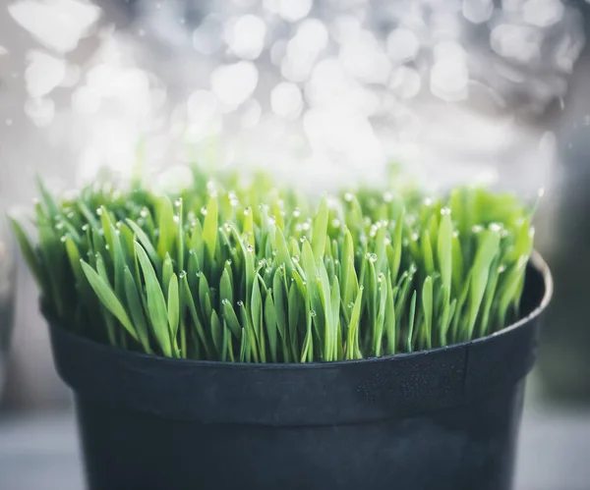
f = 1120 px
How long would the grass clump at pixel (279,268) be if I held it up to a ruler? A rough figure will do. Spell it out. -> twelve centimetres
Work out how far the grass clump at pixel (279,268) is from the camera's viewpoint. A rough figure will do. Spell it out. -> twenty-six centimetres
